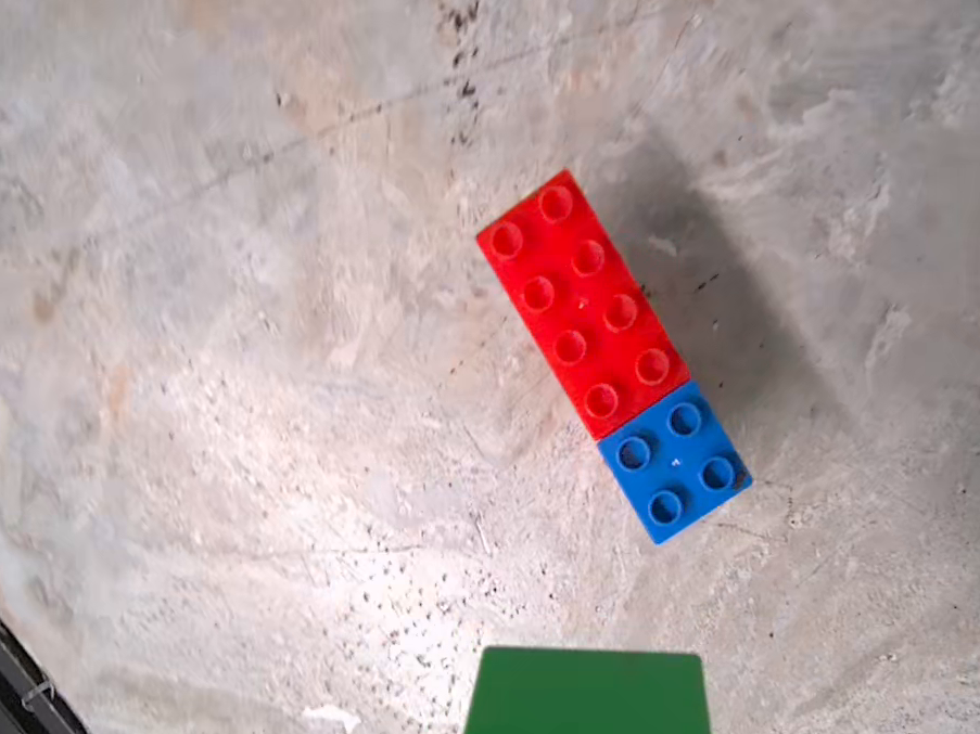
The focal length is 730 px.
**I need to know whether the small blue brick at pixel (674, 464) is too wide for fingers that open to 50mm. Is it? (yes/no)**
No

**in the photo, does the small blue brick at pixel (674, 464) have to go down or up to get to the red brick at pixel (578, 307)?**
Up

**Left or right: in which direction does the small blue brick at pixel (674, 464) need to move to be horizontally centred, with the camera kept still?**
Left

